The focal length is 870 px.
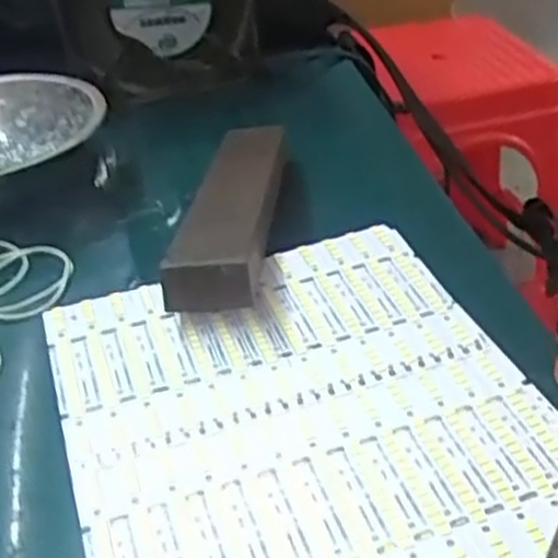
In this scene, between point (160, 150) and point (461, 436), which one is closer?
point (461, 436)

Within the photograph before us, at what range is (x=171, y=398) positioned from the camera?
28.9 centimetres

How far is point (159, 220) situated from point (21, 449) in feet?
0.500

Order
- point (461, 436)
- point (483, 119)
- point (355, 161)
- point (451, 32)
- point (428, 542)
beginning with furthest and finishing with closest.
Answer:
point (451, 32) → point (483, 119) → point (355, 161) → point (461, 436) → point (428, 542)

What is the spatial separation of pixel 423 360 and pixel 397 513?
64mm

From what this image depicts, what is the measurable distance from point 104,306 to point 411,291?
4.56 inches

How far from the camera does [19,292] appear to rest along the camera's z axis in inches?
15.56

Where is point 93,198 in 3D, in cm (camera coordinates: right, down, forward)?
(-9.6, -4.2, 45.4)

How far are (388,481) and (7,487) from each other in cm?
13.6

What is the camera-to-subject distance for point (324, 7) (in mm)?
625

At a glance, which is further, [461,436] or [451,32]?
[451,32]

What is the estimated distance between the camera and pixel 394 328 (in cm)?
30.8

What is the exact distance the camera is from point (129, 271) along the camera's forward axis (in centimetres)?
40.5

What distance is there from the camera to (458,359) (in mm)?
294

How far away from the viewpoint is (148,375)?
0.985 feet

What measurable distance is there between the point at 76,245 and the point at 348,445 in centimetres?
20.6

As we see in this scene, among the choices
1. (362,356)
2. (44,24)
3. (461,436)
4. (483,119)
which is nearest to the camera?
(461,436)

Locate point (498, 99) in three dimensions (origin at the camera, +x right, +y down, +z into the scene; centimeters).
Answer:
(28.7, -23.5, 111.5)

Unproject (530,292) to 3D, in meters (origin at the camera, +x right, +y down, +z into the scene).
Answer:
(0.178, 0.010, 0.609)

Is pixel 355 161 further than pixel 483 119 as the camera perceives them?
No

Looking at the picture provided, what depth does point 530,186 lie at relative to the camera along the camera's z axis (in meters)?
1.673

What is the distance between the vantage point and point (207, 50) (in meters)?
0.541
